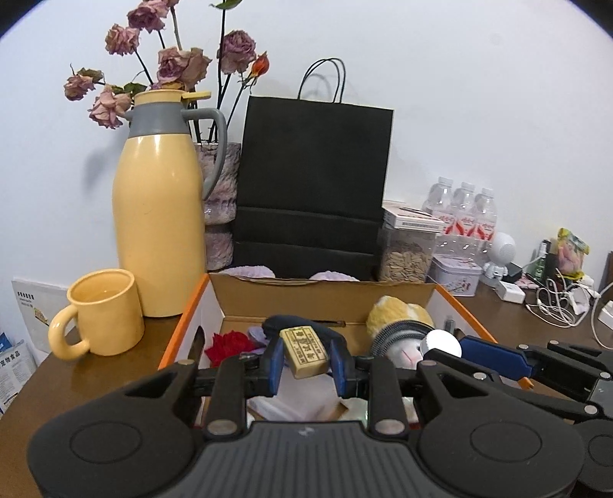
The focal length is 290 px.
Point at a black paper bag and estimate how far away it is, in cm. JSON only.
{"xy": [314, 192], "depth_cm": 46.8}
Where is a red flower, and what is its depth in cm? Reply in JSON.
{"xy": [226, 344], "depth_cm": 28.6}
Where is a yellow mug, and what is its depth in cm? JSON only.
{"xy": [104, 310], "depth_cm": 25.4}
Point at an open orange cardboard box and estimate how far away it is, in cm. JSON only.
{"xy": [184, 318], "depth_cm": 25.1}
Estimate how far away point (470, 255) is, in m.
0.579
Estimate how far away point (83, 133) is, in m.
0.480
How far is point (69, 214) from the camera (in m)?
0.563
